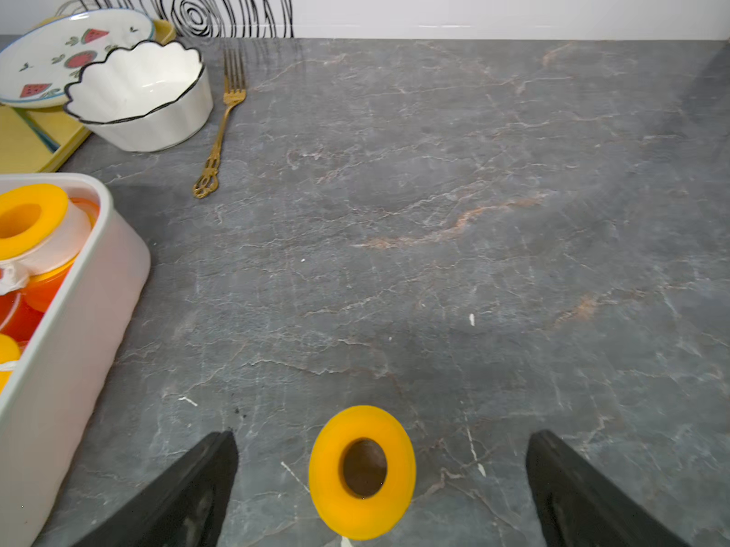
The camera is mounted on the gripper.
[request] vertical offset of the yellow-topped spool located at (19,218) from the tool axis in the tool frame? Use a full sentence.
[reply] The up/down move of the end effector in its own frame that lines it up with the yellow-topped spool located at (19,218) is 2.7 centimetres up.
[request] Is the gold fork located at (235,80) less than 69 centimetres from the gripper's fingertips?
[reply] Yes.
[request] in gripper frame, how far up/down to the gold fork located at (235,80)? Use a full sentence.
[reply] The up/down offset of the gold fork located at (235,80) from the tool axis, in the gripper's frame, is 11.7 centimetres up.
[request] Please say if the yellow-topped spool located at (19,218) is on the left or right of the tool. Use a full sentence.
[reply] Relative to the gripper, the yellow-topped spool located at (19,218) is on the left.
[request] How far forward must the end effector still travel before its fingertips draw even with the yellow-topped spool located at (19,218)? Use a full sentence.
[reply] The approach depth from the fingertips to the yellow-topped spool located at (19,218) is about 12.9 centimetres.
